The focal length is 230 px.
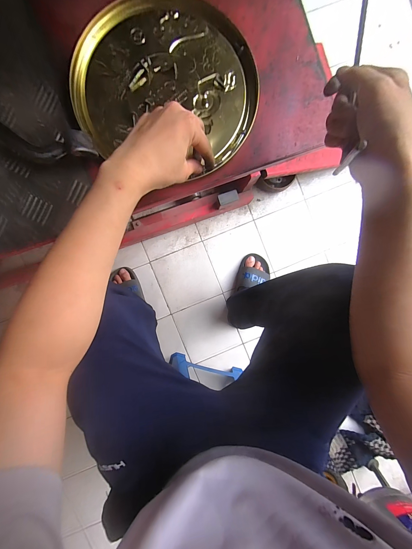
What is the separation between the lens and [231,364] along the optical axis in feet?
2.585

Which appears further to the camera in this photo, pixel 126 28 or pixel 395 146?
pixel 126 28

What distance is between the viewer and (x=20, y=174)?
0.327m

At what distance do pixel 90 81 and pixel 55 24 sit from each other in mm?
97

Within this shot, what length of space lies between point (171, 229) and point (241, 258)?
26.0 cm

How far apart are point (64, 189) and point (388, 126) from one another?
0.387 metres

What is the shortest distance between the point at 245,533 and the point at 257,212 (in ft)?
2.635

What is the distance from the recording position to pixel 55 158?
0.311 meters

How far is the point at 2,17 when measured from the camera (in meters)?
0.339

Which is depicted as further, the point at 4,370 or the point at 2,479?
the point at 4,370

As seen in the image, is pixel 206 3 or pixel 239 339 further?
pixel 239 339

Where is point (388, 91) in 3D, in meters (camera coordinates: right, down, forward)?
(0.160, -0.158, 0.235)

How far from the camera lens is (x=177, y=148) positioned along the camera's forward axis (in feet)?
0.885

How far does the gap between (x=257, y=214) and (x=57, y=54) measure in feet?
2.087

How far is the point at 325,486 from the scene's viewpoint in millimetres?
219

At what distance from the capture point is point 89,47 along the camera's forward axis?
342 mm

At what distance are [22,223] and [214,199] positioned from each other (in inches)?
21.12

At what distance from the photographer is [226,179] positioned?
0.368 m

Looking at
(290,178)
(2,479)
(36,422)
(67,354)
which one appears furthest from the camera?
(290,178)

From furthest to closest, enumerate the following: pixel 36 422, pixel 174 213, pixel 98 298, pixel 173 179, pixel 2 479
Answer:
pixel 174 213
pixel 173 179
pixel 98 298
pixel 36 422
pixel 2 479

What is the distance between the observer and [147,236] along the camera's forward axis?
0.748 metres

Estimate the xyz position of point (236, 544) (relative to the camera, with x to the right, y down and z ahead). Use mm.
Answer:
(25, 228, 171)

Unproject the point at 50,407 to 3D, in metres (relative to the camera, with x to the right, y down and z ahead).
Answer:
(-0.149, 0.128, 0.196)
